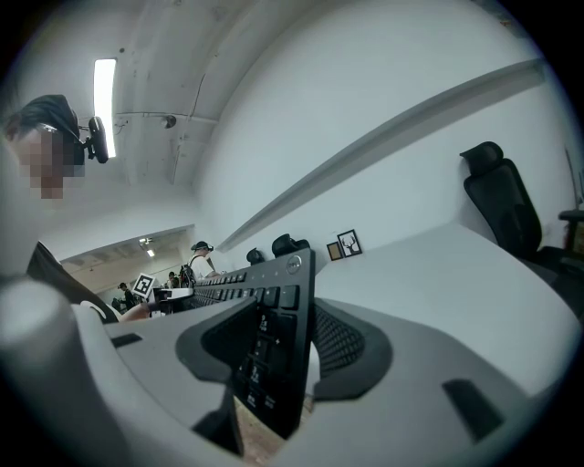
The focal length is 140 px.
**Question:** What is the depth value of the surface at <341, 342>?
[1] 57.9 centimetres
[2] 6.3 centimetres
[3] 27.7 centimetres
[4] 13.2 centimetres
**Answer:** [2]

